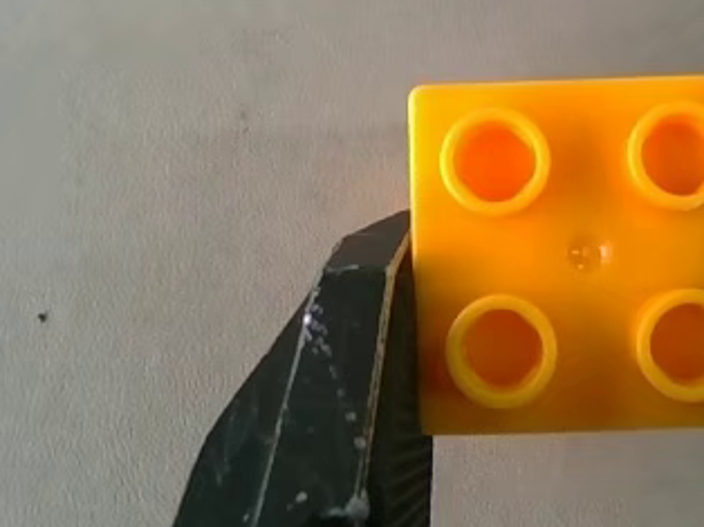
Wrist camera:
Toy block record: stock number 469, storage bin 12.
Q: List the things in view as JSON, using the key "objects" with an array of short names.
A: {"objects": ["yellow-orange toy building block", "black gripper finger", "pale grey surface", "small dark speck"]}
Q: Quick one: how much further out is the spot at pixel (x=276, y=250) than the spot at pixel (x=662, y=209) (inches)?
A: Roughly 1.1 inches
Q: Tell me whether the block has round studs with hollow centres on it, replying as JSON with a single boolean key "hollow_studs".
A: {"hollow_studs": true}
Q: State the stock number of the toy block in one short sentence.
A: The toy block's stock number is 469.
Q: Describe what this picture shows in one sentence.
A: A dark, scuffed gripper finger rests against the left side of a yellow-orange toy building block on a plain, pale grey surface.
